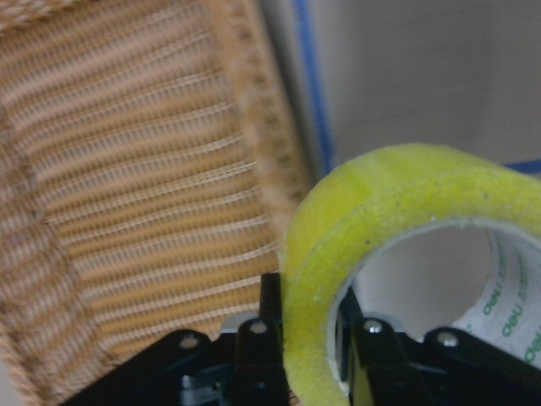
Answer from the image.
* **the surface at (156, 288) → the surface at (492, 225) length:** 26.7 centimetres
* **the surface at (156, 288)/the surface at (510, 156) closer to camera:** the surface at (510, 156)
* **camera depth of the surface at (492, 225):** 11.5 centimetres
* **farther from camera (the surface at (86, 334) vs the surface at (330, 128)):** the surface at (86, 334)
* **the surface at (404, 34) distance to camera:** 26.1 centimetres
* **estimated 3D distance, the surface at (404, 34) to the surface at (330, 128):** 7.7 centimetres
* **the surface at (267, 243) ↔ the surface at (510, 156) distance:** 18.3 centimetres
